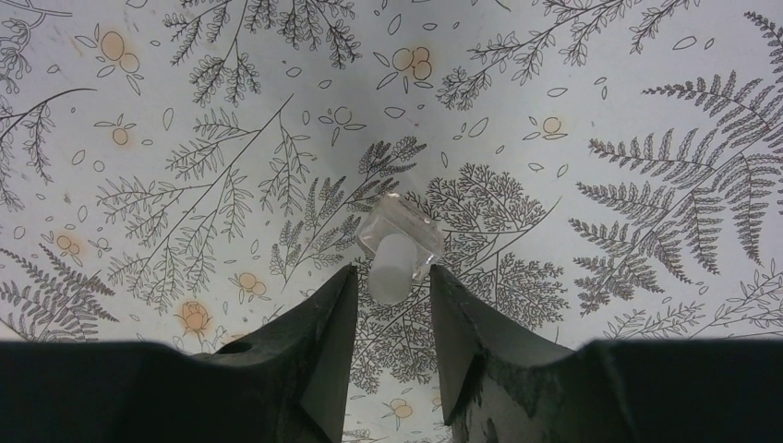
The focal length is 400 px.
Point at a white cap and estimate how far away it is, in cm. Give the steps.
Location: (390, 281)
Opposite edges: (372, 263), (412, 275)
Size in the image = √((412 - 372)² + (275 - 263)²) = 42 px
True size ≈ 1.5 cm
Depth = focal length × true size / size in the image = 400 × 1.5 / 42 = 14.3 cm
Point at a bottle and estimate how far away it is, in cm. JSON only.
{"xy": [398, 234], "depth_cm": 16.1}
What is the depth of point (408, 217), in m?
0.175
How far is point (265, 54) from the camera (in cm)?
18.0
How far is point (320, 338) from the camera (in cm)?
8.2
